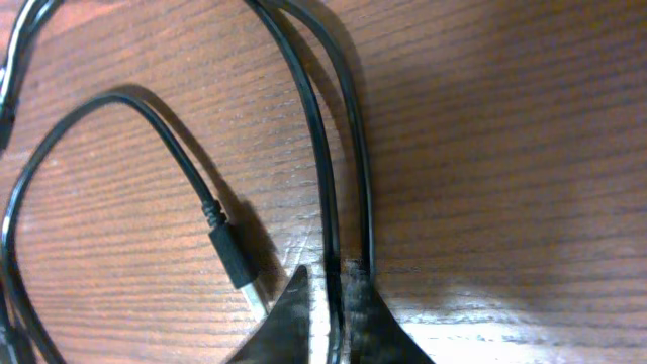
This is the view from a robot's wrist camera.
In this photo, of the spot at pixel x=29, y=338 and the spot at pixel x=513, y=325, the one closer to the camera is the spot at pixel x=513, y=325.
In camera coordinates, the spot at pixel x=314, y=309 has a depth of 11.3 cm.
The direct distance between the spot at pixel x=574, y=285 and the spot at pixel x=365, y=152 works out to 6.8 cm.
